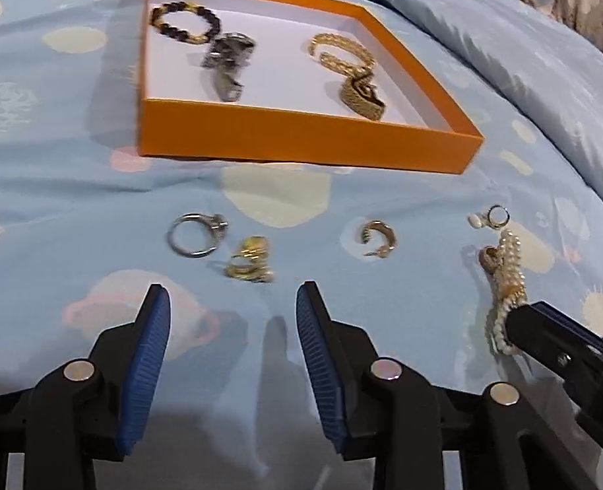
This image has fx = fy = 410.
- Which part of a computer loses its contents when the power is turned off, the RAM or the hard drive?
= The RAM
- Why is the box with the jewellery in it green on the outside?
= The box isn't green on the outside; it's orange.
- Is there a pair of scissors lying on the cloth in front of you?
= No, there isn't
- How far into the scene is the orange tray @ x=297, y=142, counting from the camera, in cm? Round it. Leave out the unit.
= 20
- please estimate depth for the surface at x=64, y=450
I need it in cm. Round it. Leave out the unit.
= 6
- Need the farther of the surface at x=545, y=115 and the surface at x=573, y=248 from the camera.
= surface at x=545, y=115
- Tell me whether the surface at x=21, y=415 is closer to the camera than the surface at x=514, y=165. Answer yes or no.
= Yes
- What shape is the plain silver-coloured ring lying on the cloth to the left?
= A round loop
